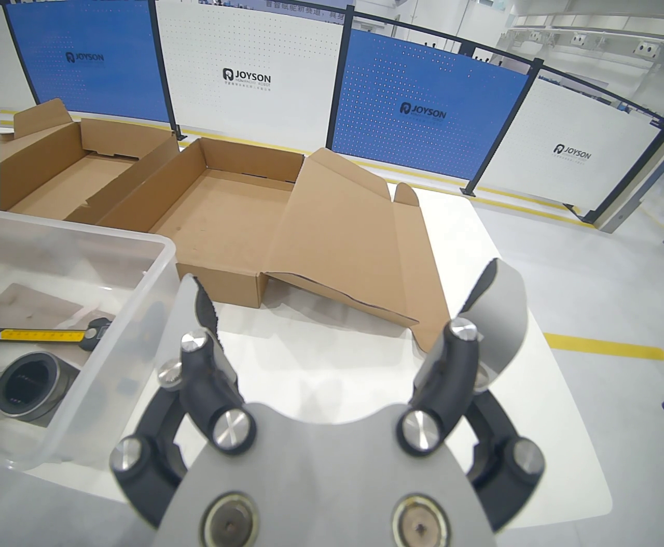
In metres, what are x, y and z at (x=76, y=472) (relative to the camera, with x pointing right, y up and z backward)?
(-0.215, -0.177, -0.182)

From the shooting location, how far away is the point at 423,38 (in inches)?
70.19

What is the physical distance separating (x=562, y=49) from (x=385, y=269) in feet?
12.129

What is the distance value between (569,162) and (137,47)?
12.874 ft

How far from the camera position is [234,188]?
0.485m

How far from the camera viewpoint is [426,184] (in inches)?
93.63

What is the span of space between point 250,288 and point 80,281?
0.228 meters

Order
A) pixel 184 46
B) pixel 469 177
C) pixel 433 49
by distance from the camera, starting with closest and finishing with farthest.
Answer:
pixel 433 49 → pixel 184 46 → pixel 469 177

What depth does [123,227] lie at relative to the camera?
12.86 inches

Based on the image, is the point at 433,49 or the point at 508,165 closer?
the point at 433,49

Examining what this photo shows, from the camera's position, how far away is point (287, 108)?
216.5cm

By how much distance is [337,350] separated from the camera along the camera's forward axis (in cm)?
29.6

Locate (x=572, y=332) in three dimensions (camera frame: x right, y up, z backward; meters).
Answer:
(1.425, -0.407, -1.375)

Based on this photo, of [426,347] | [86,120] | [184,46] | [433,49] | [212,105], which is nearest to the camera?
[426,347]

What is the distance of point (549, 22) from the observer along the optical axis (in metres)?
2.226

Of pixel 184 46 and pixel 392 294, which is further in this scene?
pixel 184 46

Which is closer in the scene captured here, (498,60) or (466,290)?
(466,290)

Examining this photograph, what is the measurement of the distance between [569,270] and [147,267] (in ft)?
8.317

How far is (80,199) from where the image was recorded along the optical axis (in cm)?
40.0

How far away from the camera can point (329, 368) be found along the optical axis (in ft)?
0.919

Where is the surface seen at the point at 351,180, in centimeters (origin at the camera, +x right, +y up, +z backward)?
(4.3, 16.9, -50.5)

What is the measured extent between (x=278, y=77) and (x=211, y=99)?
66.5 cm

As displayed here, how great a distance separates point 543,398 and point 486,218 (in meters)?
2.212
